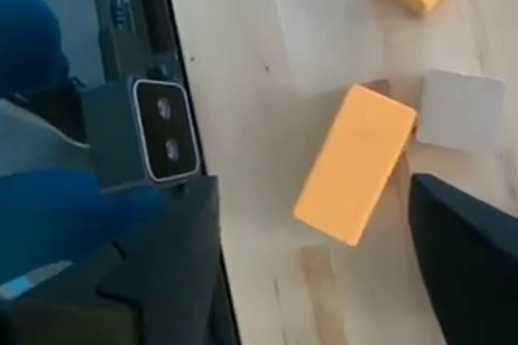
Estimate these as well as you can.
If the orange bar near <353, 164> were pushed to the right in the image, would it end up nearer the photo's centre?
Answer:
no
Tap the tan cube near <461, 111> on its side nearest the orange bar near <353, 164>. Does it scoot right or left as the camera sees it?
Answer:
right
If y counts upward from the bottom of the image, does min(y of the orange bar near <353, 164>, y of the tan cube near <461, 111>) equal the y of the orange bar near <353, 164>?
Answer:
yes
